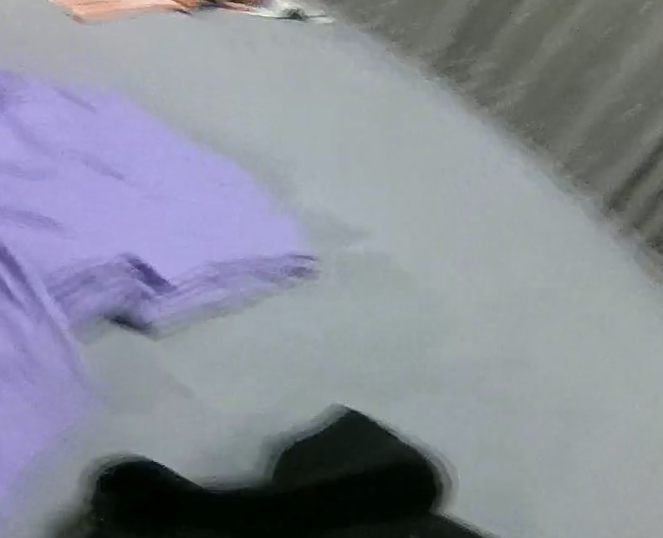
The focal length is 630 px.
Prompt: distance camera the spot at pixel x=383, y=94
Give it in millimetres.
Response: around 746 millimetres

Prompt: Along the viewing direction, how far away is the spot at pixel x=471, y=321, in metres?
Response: around 0.37 metres

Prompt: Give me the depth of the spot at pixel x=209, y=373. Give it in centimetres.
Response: around 21 centimetres

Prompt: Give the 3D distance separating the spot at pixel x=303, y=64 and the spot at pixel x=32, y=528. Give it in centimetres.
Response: around 60 centimetres

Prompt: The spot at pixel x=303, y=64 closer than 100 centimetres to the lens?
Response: yes

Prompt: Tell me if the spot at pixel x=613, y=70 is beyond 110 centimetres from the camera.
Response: yes

